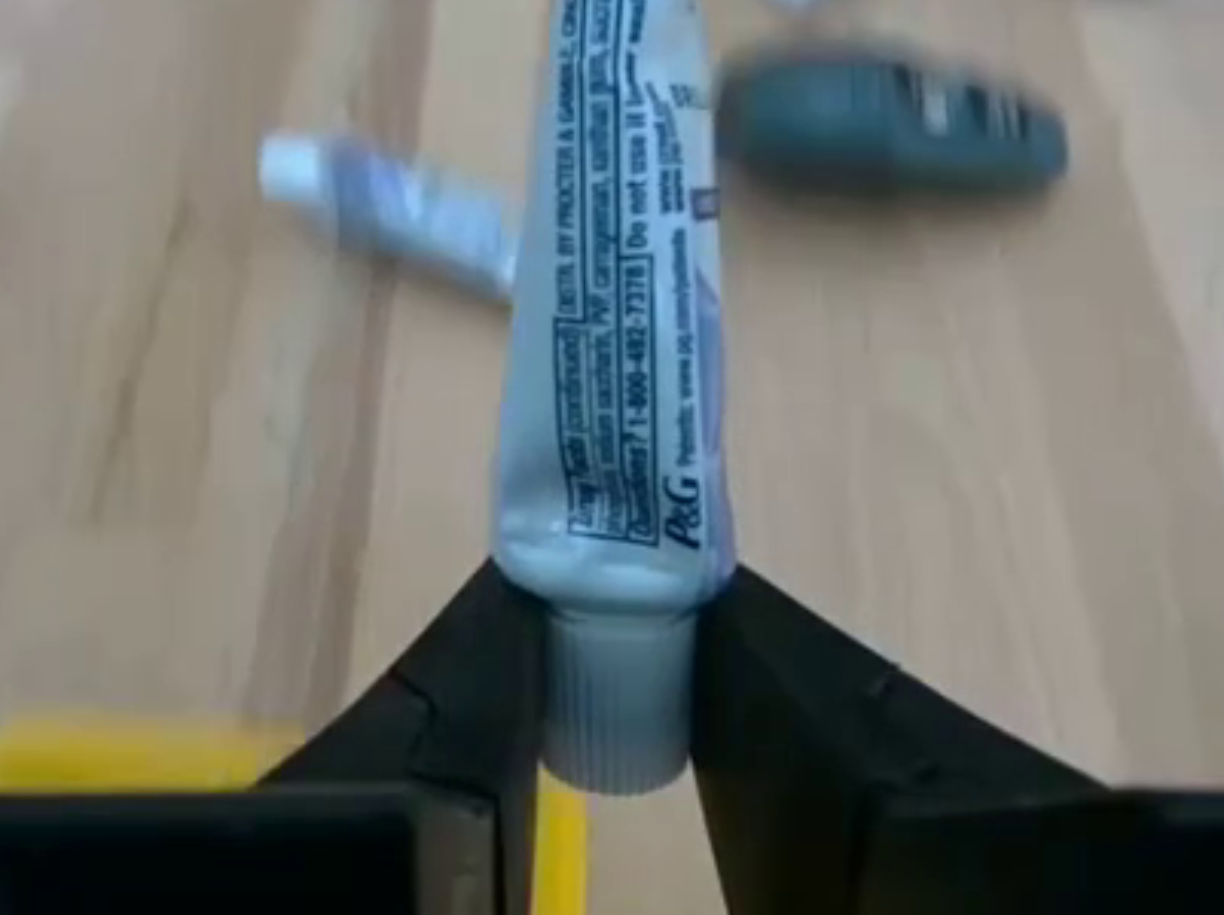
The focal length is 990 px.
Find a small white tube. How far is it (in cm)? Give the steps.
Position in the image: (401, 211)
Opposite edges: (377, 247), (407, 167)
Size in pixels = √((407 − 377)² + (247 − 167)²) = 85 px
True size ≈ 2.5 cm
Distance = focal length × true size ÷ size in pixels = 990 × 2.5 ÷ 85 = 29.1 cm
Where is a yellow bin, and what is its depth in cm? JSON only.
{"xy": [44, 754], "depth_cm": 18.2}
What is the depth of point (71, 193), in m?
0.316
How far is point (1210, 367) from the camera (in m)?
0.286
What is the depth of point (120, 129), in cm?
32.9
